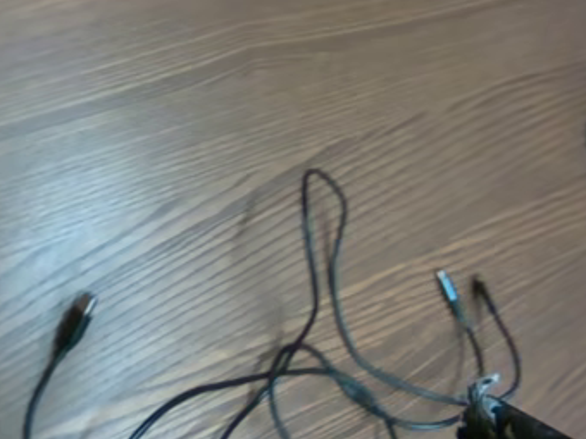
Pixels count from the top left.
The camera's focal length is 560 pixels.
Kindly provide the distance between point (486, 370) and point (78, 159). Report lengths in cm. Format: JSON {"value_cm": 40.8}
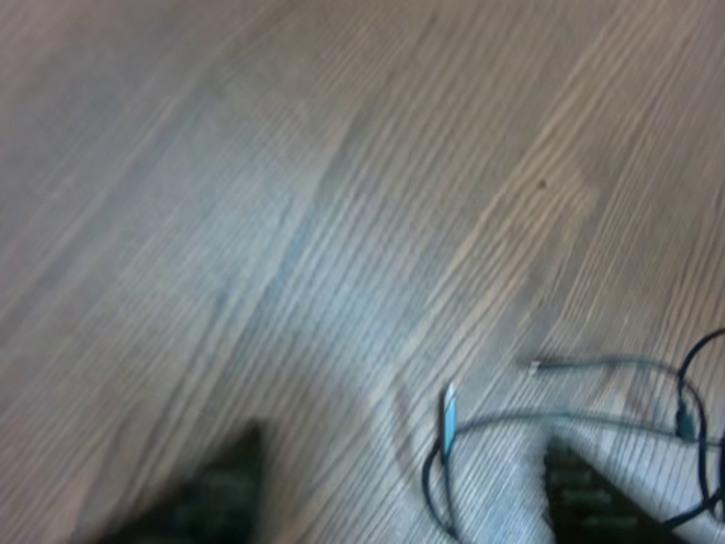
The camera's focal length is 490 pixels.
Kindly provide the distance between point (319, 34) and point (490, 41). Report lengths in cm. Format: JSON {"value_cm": 13.7}
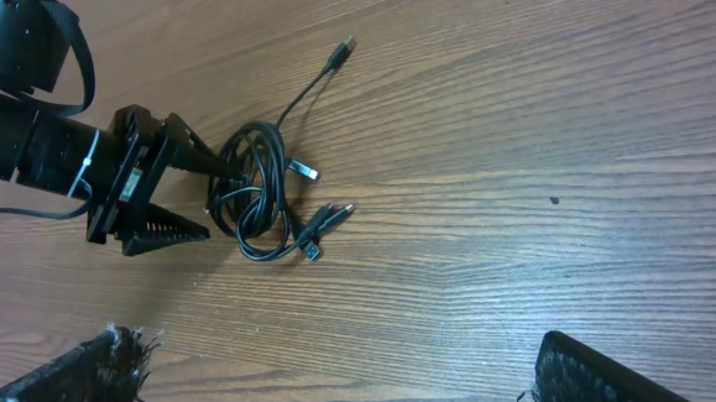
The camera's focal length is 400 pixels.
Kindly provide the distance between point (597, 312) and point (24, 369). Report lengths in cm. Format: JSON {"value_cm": 63.2}
